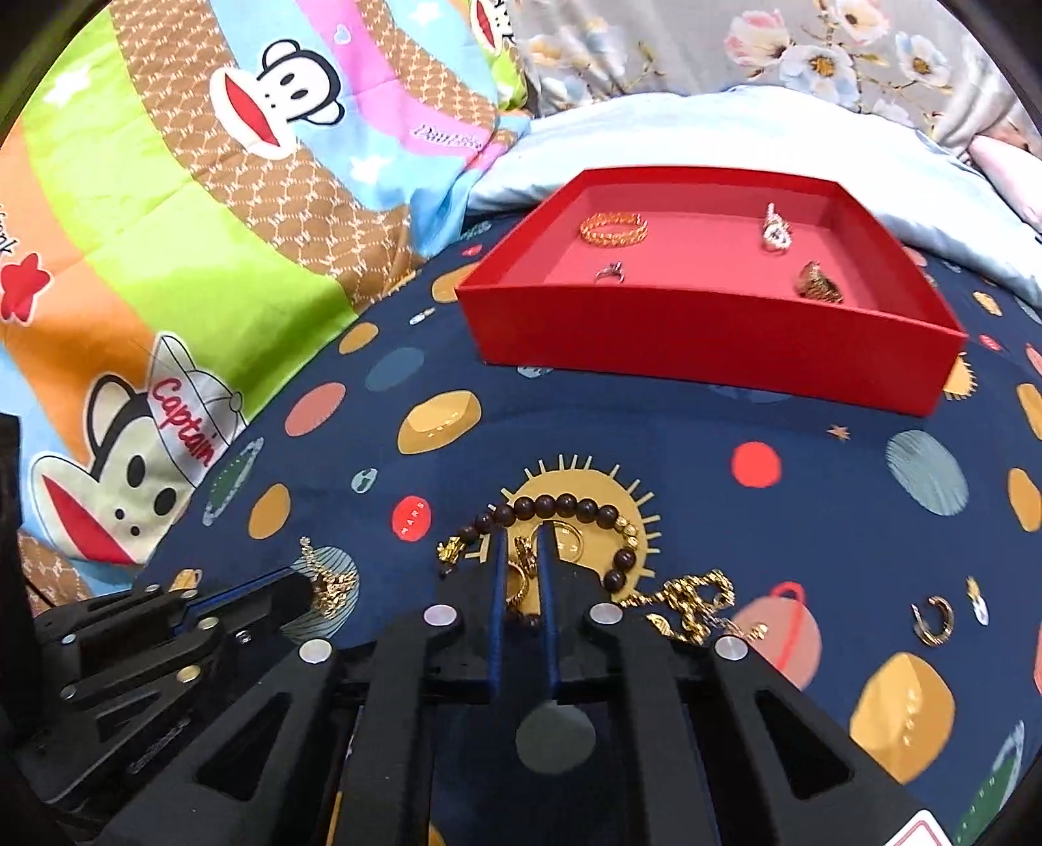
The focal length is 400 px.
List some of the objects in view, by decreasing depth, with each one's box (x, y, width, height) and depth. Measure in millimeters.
gold bracelet: [579, 212, 69, 35]; 293 mm
red box: [457, 167, 509, 249]; 209 mm
dark beaded bracelet: [438, 493, 201, 101]; 150 mm

